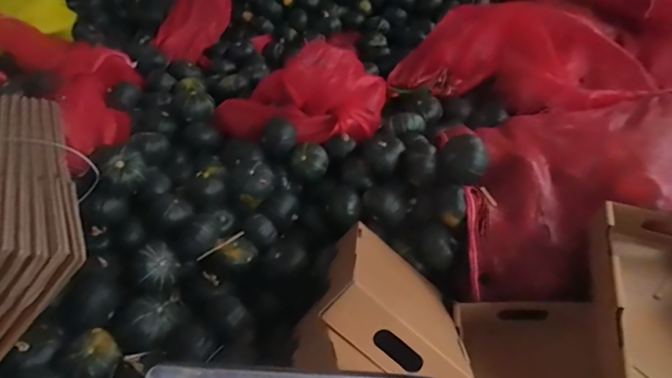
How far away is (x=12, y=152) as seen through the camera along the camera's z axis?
750 millimetres

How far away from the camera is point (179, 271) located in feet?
2.867

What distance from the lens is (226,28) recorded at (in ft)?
5.272

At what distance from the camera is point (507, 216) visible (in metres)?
0.812

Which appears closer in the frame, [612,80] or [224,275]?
[224,275]

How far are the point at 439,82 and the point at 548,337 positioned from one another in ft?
2.430

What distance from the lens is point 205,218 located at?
860 millimetres

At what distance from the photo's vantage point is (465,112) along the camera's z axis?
3.985 feet

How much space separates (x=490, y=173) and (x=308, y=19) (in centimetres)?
107.4

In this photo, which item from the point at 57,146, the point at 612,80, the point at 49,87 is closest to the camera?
the point at 57,146

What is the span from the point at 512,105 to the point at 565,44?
0.949 ft

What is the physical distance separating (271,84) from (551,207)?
28.54 inches

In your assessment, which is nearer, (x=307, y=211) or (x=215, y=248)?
(x=215, y=248)

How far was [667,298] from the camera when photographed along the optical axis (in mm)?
682

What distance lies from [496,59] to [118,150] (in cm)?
94.1

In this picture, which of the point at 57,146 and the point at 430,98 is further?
the point at 430,98

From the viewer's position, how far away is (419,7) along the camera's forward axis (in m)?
1.616

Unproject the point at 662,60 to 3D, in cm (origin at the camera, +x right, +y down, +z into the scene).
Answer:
(87.0, -34.4, 120.2)

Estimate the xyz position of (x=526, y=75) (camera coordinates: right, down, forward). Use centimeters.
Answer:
(48.8, -29.1, 115.7)

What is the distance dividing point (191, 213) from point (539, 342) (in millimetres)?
682

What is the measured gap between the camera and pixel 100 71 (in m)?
1.158

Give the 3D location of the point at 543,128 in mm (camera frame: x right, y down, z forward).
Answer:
(471, -136, 1023)

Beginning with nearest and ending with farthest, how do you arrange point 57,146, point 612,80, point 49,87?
1. point 57,146
2. point 49,87
3. point 612,80
